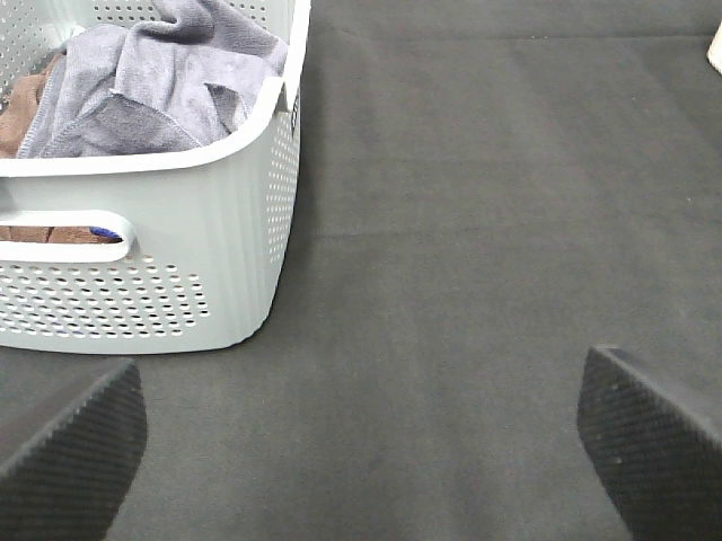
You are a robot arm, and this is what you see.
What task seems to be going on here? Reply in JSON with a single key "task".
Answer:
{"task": "handling cloths in a laundry basket"}
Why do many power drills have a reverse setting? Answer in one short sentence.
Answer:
It lets the drill turn the other way so it can remove screws or back out a stuck bit.
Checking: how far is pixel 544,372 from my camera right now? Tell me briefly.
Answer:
Close to 0.400 m.
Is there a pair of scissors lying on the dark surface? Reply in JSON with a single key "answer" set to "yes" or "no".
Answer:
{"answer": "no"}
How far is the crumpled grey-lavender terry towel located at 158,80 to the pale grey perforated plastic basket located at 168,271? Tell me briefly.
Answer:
Around 0.245 m, point to point.
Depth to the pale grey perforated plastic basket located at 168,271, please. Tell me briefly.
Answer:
0.311 m.
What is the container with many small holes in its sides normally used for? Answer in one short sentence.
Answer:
It is normally used for holding and carrying laundry or other household items.
